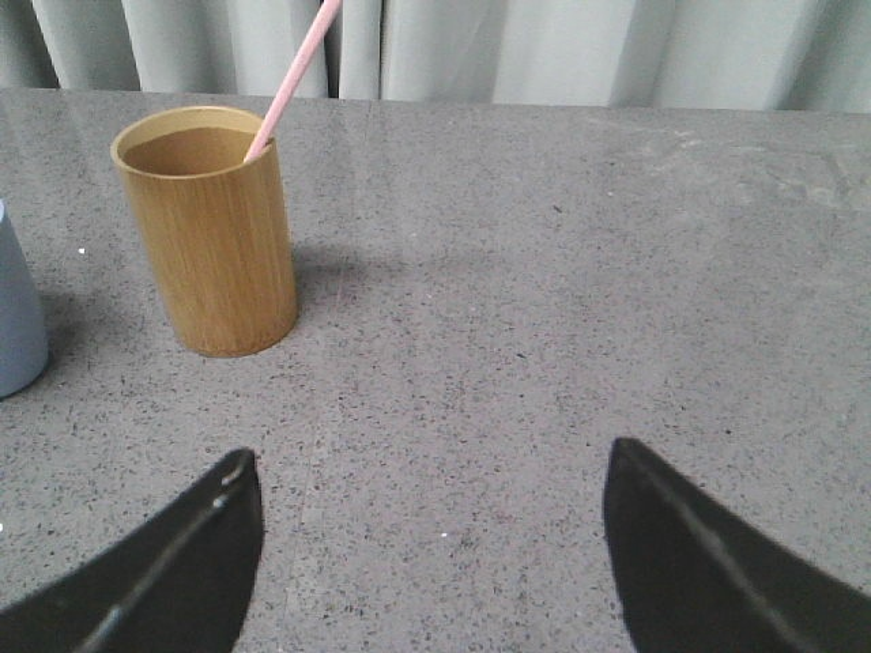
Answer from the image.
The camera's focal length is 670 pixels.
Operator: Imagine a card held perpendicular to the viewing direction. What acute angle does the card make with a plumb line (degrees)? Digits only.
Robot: 44
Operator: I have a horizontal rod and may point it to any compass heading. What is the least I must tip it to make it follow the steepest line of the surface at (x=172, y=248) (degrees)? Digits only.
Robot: 87
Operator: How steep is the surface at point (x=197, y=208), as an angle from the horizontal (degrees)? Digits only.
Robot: 90
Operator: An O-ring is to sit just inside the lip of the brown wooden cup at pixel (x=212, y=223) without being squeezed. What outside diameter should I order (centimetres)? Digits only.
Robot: 7.2
